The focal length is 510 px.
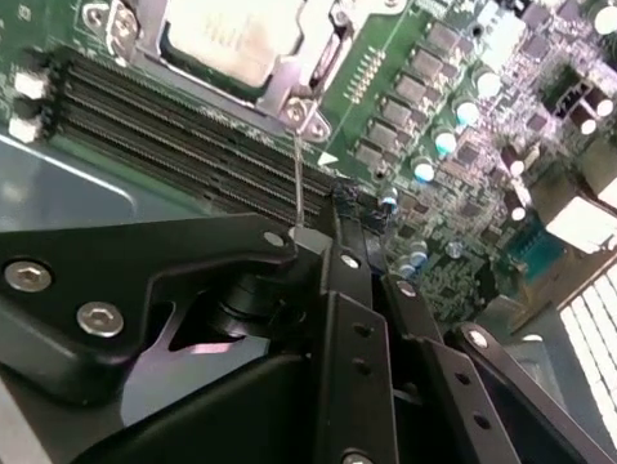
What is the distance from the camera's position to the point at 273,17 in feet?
0.59

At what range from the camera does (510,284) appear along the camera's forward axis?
23.2 cm

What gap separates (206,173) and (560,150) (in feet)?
0.48

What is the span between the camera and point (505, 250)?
235mm

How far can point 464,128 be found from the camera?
0.20m

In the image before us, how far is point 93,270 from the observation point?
78 millimetres

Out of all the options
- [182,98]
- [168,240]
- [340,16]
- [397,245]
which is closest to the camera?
[168,240]

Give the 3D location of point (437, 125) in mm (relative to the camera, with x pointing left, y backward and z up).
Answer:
(-51, -203, 42)

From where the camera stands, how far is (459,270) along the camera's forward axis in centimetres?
24.4

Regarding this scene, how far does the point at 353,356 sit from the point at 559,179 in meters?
0.16

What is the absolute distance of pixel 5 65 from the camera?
0.679ft

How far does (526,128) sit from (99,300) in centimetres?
18.0

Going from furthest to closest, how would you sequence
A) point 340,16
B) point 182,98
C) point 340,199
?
point 182,98, point 340,16, point 340,199

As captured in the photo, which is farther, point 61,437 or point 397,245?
point 397,245

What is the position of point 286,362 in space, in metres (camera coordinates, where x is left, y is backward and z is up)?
(0.004, -0.085, -0.022)

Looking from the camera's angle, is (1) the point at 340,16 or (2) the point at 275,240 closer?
(2) the point at 275,240

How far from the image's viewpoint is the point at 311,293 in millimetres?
111

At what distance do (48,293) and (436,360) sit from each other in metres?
0.07

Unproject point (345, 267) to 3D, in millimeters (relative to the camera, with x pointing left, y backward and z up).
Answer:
(-8, -116, -8)

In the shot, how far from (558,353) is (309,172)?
0.12 m

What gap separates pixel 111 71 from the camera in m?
0.20

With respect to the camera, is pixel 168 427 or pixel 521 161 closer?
pixel 168 427

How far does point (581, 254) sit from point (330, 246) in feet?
0.44
